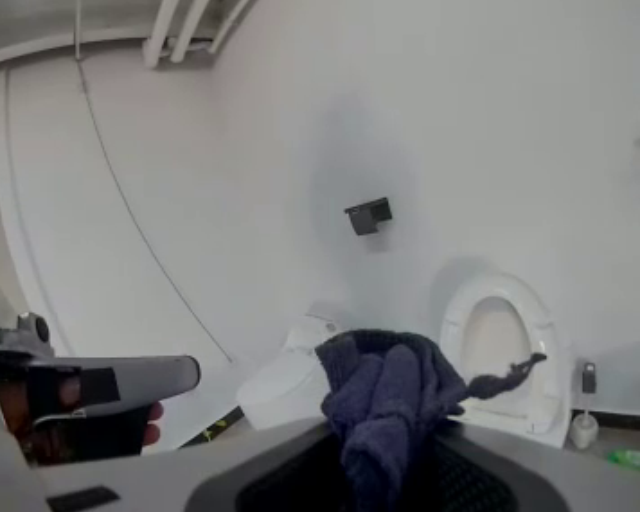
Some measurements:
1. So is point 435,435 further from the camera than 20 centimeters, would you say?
Nope.
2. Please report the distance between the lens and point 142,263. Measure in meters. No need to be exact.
1.59 meters.
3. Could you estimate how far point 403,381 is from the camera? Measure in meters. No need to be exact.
0.09 meters.
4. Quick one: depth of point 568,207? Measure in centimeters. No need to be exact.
62 centimeters.
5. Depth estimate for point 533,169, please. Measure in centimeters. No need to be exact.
68 centimeters.
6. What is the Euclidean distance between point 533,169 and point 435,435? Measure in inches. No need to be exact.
37 inches.
